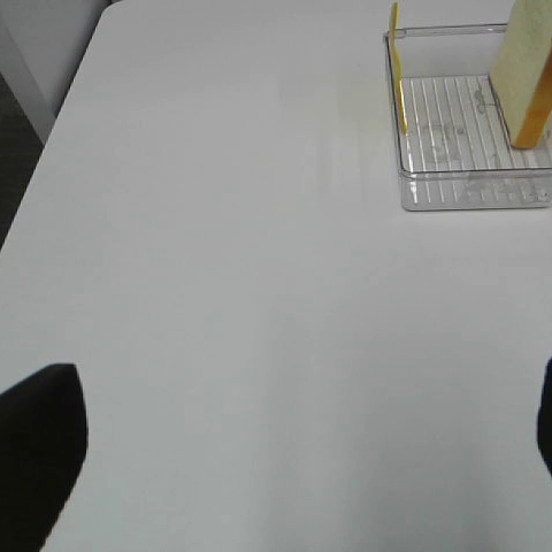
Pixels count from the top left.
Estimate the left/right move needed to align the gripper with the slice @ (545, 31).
183 mm to the right.
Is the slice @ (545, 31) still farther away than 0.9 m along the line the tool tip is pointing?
No.
